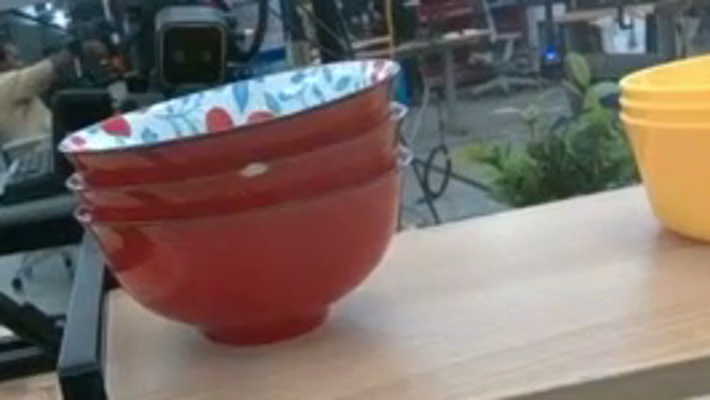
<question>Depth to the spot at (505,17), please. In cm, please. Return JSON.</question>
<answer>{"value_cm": 442.5}</answer>
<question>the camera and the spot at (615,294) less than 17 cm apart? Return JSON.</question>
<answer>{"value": false}</answer>
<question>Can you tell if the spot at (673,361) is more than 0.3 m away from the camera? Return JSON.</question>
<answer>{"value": false}</answer>
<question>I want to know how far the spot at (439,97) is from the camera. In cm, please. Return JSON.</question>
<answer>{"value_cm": 441.3}</answer>
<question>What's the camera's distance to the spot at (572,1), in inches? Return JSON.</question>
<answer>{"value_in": 175.9}</answer>
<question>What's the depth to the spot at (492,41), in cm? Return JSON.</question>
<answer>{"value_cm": 442.6}</answer>
